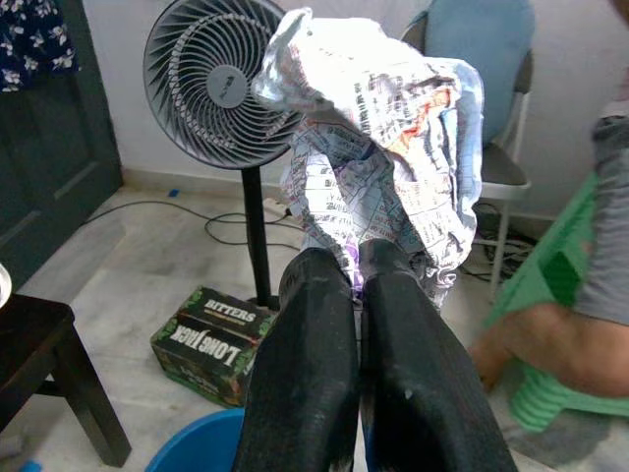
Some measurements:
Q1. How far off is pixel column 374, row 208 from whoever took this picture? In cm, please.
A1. 10.8cm.

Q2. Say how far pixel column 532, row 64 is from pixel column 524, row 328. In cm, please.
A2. 75.3cm.

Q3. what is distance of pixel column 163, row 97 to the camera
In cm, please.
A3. 58.7cm.

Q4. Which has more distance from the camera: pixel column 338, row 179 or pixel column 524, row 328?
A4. Pixel column 524, row 328.

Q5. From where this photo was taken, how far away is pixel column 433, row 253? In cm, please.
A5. 10.4cm.

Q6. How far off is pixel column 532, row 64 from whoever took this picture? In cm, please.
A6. 106.5cm.

